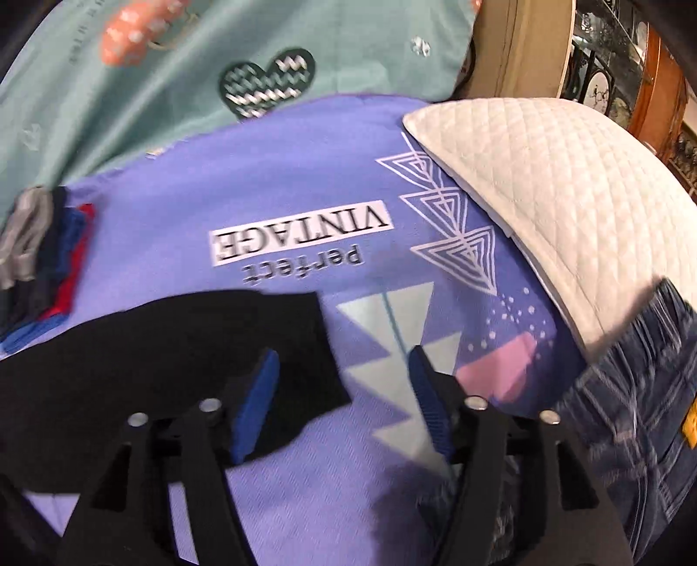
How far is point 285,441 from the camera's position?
0.511 feet

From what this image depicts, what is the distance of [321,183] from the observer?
0.886ft

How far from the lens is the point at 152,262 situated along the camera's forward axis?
0.696ft

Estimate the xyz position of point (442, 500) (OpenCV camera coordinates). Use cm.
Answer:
(5.7, 12.5, 11.0)

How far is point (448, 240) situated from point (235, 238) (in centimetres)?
20.8

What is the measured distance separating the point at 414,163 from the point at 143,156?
371mm

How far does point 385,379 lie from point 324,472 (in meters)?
0.082

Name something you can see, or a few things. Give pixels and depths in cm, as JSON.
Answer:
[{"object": "pants", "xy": [174, 348], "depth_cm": 17.7}, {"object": "white quilted pillow", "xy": [544, 183], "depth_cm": 18.3}]

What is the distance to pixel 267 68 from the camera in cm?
30.0

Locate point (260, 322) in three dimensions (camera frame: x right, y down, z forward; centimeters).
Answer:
(-6.5, 3.0, 19.8)

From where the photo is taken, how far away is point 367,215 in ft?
0.851

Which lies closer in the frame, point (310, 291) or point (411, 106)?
point (310, 291)

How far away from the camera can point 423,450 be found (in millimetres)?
156

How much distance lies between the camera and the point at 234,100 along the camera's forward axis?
325mm

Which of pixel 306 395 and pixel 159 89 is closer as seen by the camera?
pixel 306 395

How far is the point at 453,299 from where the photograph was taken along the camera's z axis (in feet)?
0.739

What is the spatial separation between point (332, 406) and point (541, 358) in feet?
0.606

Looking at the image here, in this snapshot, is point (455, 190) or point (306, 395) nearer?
point (306, 395)
